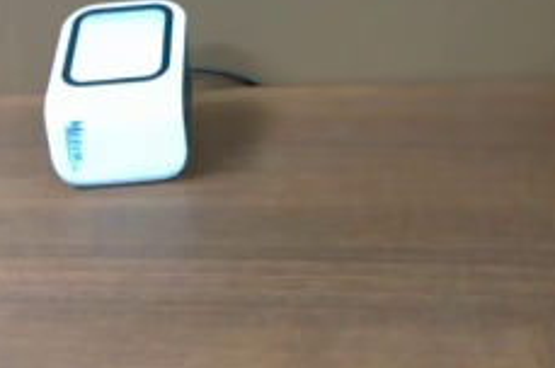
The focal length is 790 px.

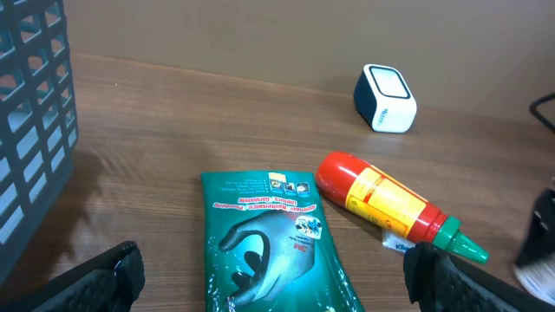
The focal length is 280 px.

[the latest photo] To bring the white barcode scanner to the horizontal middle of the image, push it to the left.
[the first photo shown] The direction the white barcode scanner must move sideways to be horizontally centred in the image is right.
